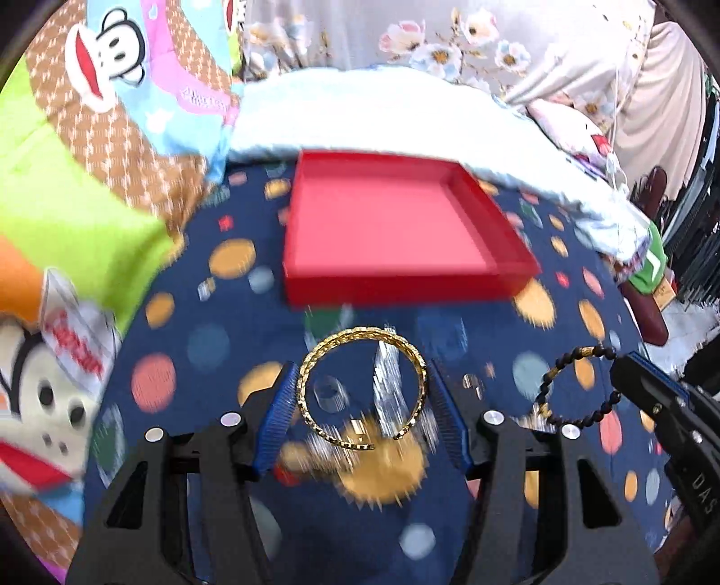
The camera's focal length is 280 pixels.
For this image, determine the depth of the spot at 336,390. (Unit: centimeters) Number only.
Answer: 19.7
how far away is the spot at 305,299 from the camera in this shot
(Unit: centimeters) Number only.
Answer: 23.1
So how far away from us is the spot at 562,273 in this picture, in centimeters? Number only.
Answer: 31.5
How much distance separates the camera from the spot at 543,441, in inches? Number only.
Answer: 2.5
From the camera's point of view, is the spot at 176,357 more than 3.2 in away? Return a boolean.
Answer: True
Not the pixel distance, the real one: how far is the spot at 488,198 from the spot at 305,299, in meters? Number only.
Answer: 0.257
